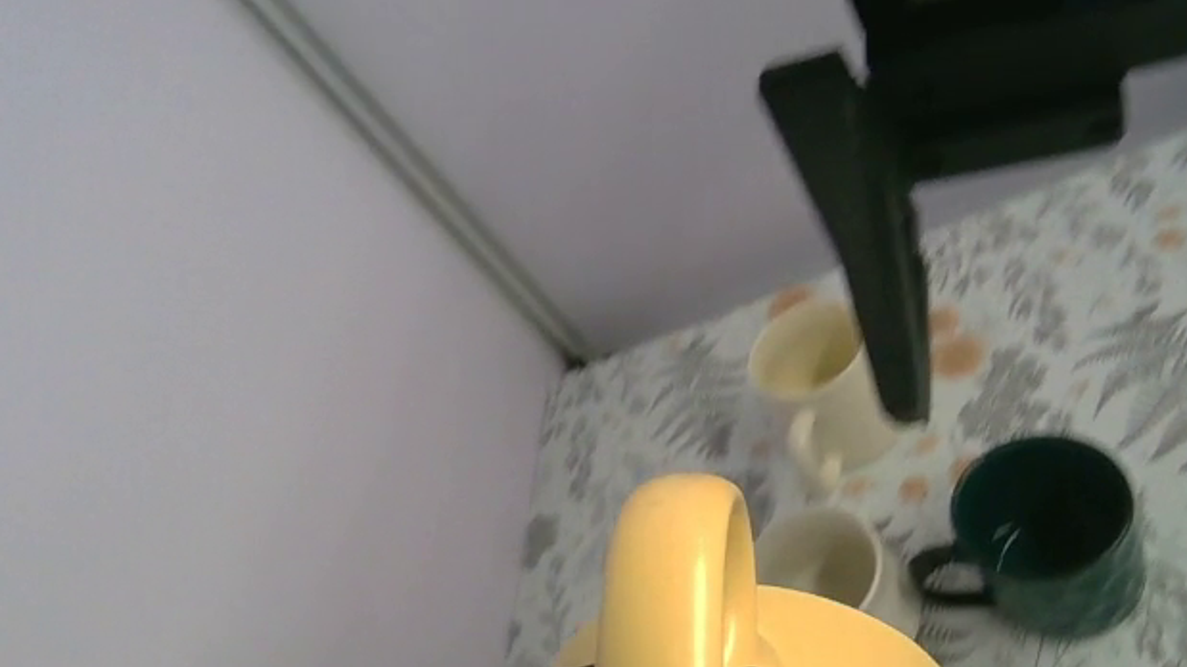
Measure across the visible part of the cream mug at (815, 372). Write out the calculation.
Physical span ~ 12.8 cm
Opposite edges: (782, 312), (866, 463)
Span in the image = sqrt((866 - 782)**2 + (463 - 312)**2) = 173 px
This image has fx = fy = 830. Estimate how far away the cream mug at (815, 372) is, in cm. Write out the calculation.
Distance = focal length * physical span / span in the image = 830 * 12.8 / 173 = 61.4 cm
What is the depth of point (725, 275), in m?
0.839
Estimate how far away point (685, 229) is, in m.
0.799
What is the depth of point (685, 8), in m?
0.646
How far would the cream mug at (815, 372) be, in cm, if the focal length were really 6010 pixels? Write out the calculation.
Distance = focal length * physical span / span in the image = 6010 * 12.8 / 173 = 444.7 cm
